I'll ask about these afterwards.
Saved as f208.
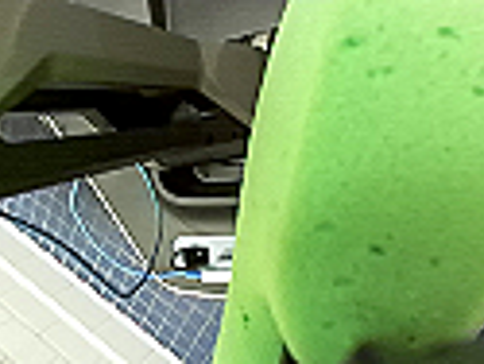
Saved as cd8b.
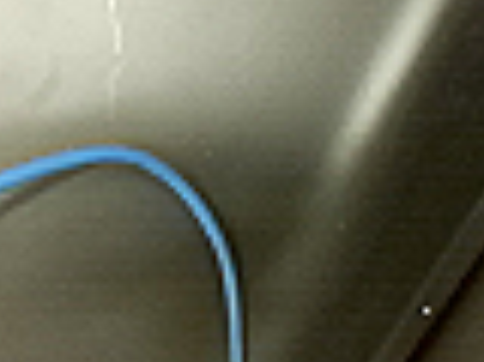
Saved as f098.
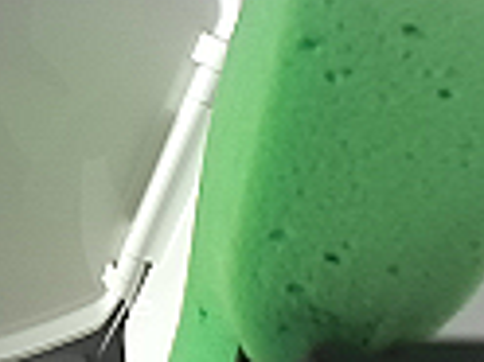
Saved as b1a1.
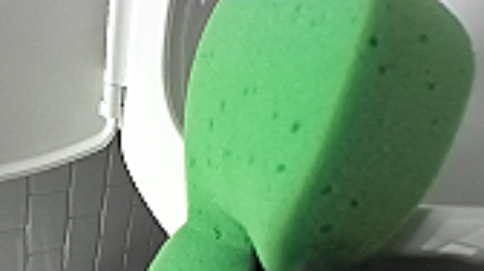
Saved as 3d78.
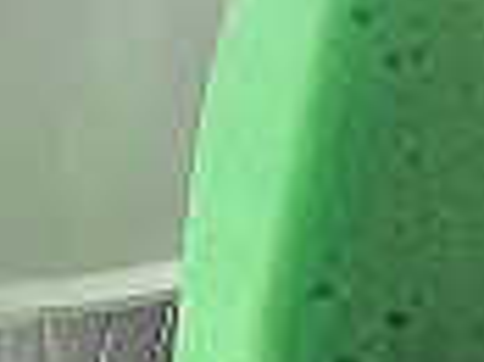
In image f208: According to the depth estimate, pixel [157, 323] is 95.3cm from the camera.
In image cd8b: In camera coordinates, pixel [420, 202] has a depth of 16.1cm.
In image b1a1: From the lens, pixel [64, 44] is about 27.1cm away.
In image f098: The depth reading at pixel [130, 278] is 27.5cm.
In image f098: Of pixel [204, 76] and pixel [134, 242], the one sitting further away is pixel [134, 242].
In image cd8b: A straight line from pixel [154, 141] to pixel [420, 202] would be 8.2cm long.
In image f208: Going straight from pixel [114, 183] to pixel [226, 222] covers 17.9cm.
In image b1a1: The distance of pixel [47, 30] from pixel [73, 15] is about 3.0cm.
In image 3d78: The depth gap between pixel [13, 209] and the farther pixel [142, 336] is 41.5cm.
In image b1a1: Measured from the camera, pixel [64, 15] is 26.5cm away.
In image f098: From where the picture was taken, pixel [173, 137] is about 24.6cm away.
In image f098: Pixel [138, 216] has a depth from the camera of 26.6cm.
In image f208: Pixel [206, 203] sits 40.7cm from the camera.
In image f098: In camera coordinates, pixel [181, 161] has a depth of 24.9cm.
